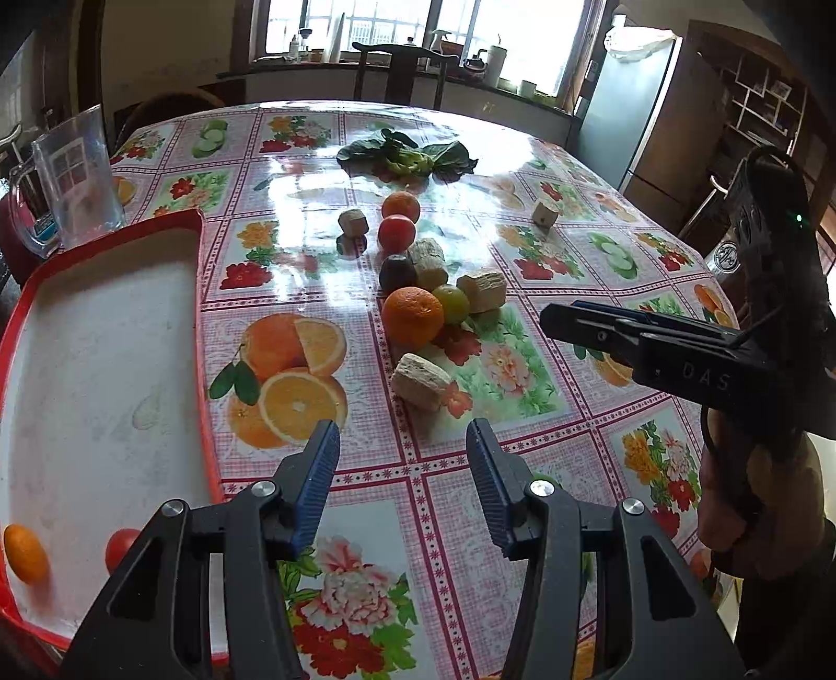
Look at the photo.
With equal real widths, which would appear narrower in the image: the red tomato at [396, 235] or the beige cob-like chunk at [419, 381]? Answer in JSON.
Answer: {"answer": "the red tomato"}
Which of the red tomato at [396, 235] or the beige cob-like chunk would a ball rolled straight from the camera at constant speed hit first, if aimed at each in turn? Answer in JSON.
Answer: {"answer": "the beige cob-like chunk"}
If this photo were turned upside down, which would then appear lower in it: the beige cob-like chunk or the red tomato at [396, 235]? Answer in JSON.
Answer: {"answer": "the red tomato"}
